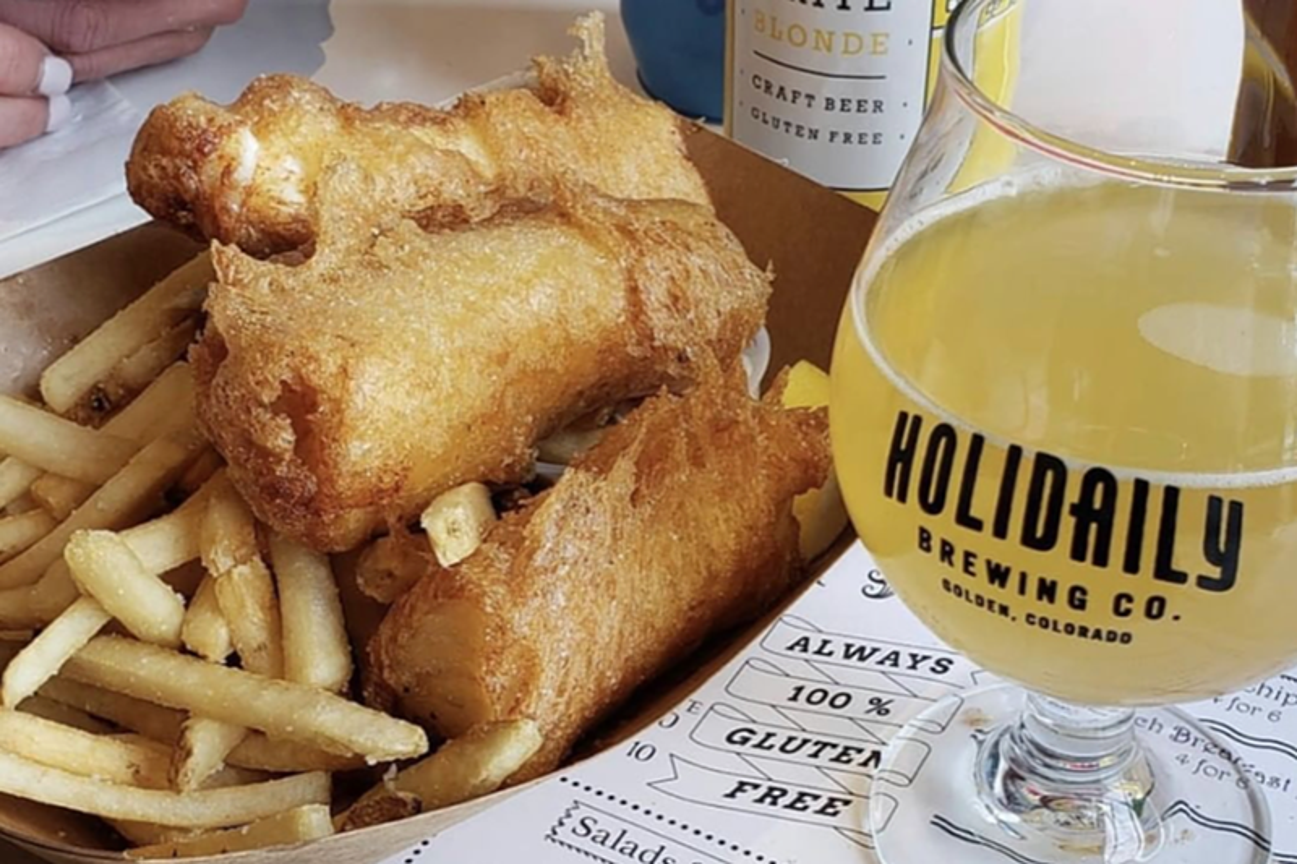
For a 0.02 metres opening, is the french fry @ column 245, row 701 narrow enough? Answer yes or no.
Yes

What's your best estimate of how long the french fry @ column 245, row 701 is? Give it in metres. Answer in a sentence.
Along its longest axis, the french fry @ column 245, row 701 measures 0.063 metres.

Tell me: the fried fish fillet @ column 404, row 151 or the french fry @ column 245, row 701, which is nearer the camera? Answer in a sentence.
Between the fried fish fillet @ column 404, row 151 and the french fry @ column 245, row 701, the one closer to the camera is the french fry.

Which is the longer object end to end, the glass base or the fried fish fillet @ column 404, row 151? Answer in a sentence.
For the glass base versus the fried fish fillet @ column 404, row 151, the larger object is the fried fish fillet.

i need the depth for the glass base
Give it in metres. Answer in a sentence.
Seen from the camera, the glass base lies at a depth of 0.469 metres.

